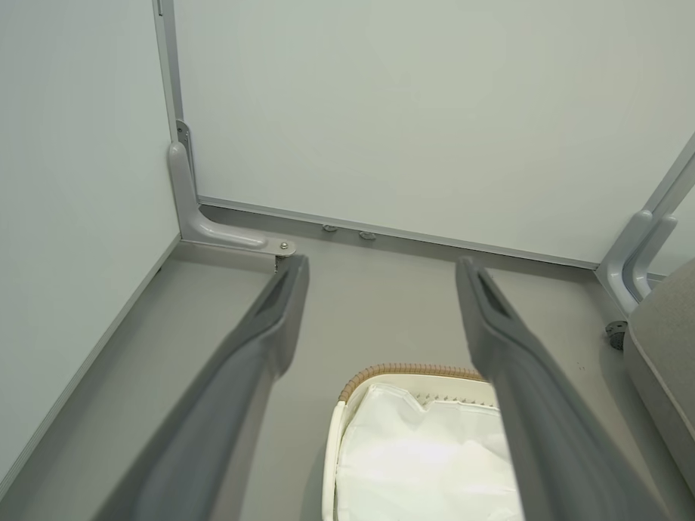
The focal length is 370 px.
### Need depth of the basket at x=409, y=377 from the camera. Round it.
The depth is 47 centimetres.

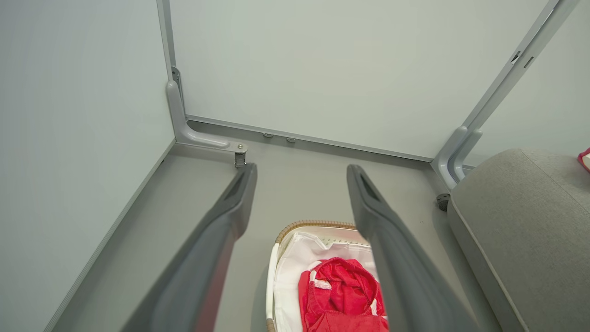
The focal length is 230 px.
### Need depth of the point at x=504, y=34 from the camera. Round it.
The depth is 59 centimetres.

